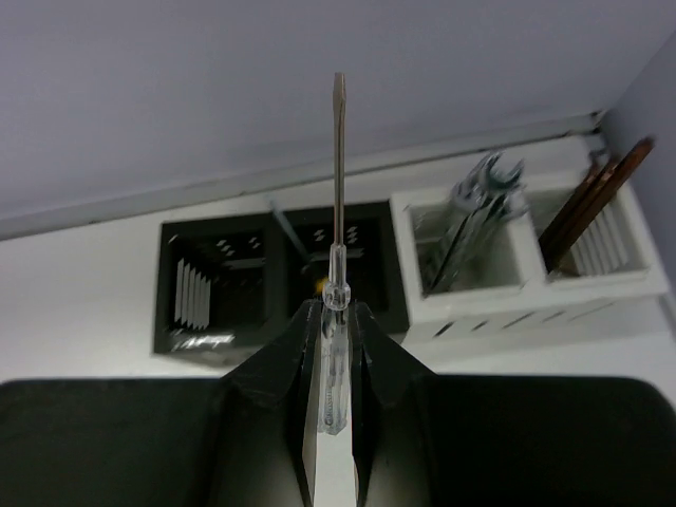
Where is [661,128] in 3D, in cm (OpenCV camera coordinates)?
(35.0, -13.2, 43.9)

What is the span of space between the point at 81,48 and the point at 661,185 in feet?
1.891

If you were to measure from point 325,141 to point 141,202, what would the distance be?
237mm

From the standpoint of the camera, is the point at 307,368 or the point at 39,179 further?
the point at 39,179

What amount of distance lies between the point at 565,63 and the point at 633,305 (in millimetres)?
256

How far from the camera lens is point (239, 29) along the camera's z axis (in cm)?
32.9

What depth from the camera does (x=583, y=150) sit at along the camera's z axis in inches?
19.01

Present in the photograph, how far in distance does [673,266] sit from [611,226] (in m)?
0.187

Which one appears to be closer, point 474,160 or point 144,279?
point 144,279

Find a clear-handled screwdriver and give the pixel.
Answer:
(336, 190)

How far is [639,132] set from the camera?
0.469m

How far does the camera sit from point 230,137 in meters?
0.447

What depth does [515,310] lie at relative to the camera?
11.74 inches

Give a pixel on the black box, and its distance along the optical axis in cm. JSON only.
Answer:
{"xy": [277, 286], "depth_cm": 31.5}

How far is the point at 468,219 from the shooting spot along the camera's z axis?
32.0 cm

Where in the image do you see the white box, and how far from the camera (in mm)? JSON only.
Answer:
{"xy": [507, 308], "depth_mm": 298}

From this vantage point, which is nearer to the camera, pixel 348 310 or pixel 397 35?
pixel 348 310

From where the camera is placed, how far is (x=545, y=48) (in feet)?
1.308

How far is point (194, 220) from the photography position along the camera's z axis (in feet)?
1.096

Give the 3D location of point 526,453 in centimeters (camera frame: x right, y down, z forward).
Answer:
(1.4, 1.5, 3.0)
